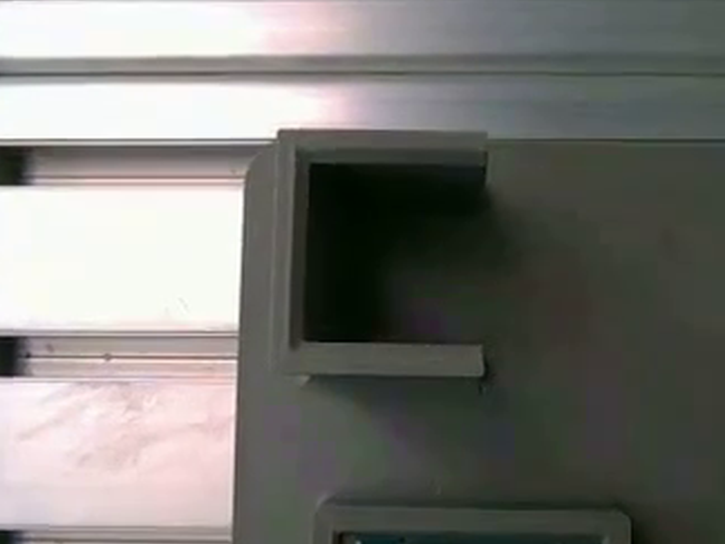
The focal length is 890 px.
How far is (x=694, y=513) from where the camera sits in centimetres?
16.5

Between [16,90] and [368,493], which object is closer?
[368,493]

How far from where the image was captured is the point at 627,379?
0.555ft

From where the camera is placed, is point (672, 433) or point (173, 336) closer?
point (672, 433)

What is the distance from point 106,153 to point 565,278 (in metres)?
0.100

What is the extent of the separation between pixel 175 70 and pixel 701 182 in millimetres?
112

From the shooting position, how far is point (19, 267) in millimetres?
191

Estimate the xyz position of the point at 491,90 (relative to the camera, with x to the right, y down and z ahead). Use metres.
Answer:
(0.027, -0.037, 0.186)

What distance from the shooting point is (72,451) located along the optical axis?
18.6 centimetres

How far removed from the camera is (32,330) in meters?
0.190

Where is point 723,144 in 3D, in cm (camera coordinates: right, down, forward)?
(7.3, -2.6, 17.4)

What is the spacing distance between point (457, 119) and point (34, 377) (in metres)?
0.103

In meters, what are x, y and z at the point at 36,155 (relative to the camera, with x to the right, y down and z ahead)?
(-0.069, -0.024, 0.197)

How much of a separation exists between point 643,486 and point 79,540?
11.5cm

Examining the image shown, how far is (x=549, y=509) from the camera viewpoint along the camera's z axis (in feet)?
0.549

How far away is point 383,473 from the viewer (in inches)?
6.75

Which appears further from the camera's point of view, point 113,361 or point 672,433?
point 113,361

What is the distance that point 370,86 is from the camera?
18.9 cm

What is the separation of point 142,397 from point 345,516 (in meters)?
0.052

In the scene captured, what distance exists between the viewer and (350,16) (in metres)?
0.191

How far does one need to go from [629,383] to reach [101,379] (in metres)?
0.107
